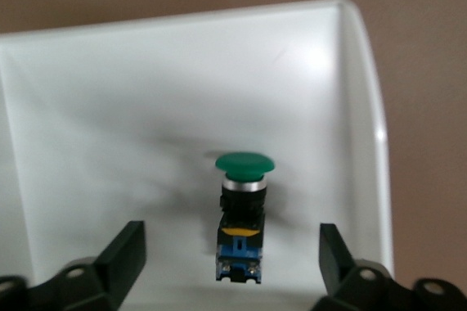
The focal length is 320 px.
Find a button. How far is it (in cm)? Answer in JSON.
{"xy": [242, 206], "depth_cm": 20.6}
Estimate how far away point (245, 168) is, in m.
0.207
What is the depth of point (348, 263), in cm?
11.6
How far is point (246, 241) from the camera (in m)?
0.204
